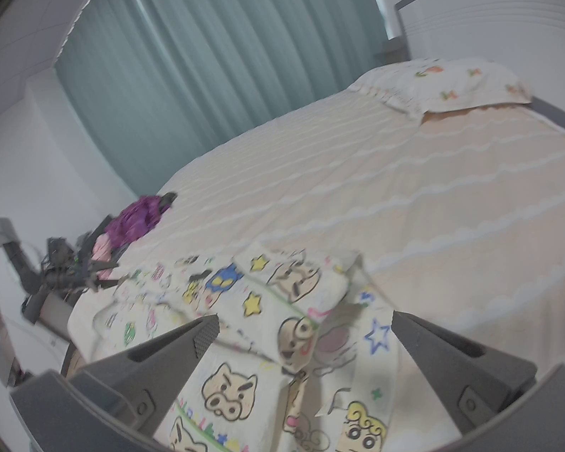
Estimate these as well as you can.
What's the distance from my viewpoint to the spot at pixel column 218, row 111? The spot at pixel column 218, row 111 sits about 1422mm away.
What's the distance from my viewpoint to the spot at pixel column 305, row 260? The spot at pixel column 305, row 260 sits about 171mm away.
What's the distance from my viewpoint to the spot at pixel column 188, row 72? The spot at pixel column 188, row 72 sits about 1188mm away.
What's the distance from my viewpoint to the spot at pixel column 290, row 261? The spot at pixel column 290, row 261 sits about 178mm away.
What's the distance from my viewpoint to the spot at pixel column 307, row 206? The spot at pixel column 307, row 206 sits about 276mm away.
What's the distance from my viewpoint to the spot at pixel column 368, row 297? The spot at pixel column 368, row 297 sits about 127mm away.
What's the camera's distance to the spot at pixel column 449, row 141? It's roughly 222mm from the lens.
